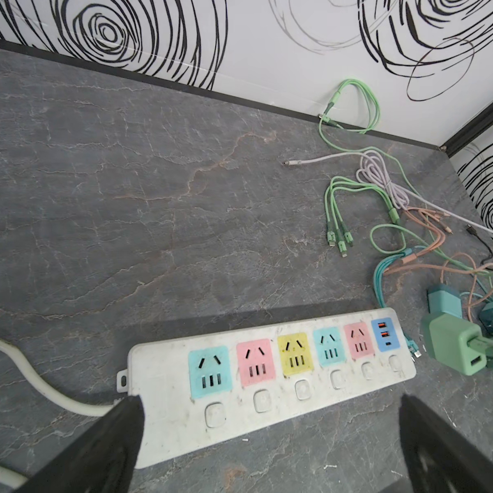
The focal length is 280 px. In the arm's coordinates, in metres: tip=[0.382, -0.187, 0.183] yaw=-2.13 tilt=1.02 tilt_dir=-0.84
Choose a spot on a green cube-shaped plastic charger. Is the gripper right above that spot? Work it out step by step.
Green cube-shaped plastic charger: pixel (448, 332)
Going straight down, the gripper lands at: (190, 412)
Gap right in the image ≈ 0.303 m
Gap up in the image ≈ 0.078 m
Image right, in the arm's axes = (cos(yaw), sin(yaw)) = (cos(-2.13), sin(-2.13)) = (-0.531, -0.848)
Image up, in the arm's axes = (-sin(yaw), cos(yaw)) = (0.848, -0.531)
Move = gap right × image right + gap up × image up = 0.303 × (-0.531, -0.848) + 0.078 × (0.848, -0.531) = (-0.095, -0.298) m
Target = tip + move = (0.382, -0.187) + (-0.095, -0.298) = (0.287, -0.485) m
Distance to move = √((-0.095)² + (-0.298)²) = 0.313 m
Lined up (within 0.02 m)? 0.313 ≥ 0.02, so no
